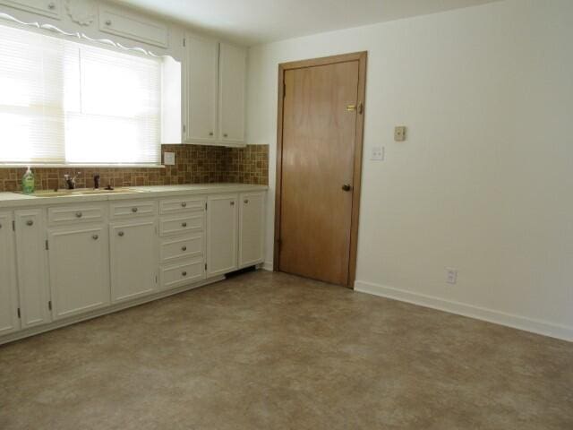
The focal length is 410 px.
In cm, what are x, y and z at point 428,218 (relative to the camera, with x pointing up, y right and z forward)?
(-3, 113, 329)

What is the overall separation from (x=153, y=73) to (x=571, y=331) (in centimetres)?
385

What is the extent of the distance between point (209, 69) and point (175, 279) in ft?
6.33

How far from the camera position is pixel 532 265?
9.48 ft

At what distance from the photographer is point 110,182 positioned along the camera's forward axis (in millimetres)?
3502

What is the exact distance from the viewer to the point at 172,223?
3352 millimetres

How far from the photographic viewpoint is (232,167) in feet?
14.9

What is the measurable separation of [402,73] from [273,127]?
136 centimetres

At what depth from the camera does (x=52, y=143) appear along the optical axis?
3104mm

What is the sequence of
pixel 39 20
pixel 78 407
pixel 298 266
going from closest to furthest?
1. pixel 78 407
2. pixel 39 20
3. pixel 298 266

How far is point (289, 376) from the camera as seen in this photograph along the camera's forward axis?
7.38 feet

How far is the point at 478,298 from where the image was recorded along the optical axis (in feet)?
10.2

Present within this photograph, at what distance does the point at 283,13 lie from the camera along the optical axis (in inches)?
126

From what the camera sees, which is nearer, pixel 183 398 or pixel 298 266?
pixel 183 398

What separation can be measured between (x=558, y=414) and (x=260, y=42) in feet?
12.2

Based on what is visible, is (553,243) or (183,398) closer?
(183,398)

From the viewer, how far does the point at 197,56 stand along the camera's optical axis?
3.68m

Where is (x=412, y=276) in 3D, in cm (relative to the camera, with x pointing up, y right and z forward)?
(-51, 104, 342)

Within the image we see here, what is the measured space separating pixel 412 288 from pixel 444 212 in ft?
2.28

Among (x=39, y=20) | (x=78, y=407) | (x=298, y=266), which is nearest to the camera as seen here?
(x=78, y=407)

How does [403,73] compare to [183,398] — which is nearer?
[183,398]

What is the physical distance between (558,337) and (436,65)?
2125 mm

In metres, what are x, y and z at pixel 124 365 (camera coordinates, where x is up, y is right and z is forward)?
(-0.84, -0.91, 2.31)
